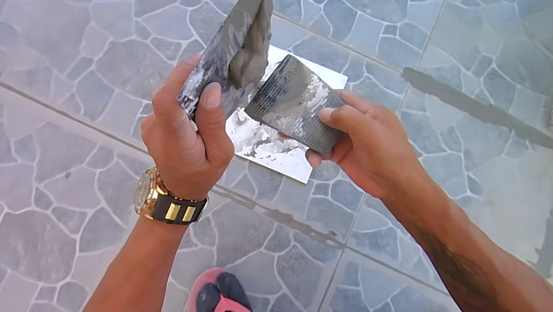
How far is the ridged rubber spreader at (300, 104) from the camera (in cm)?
25.4
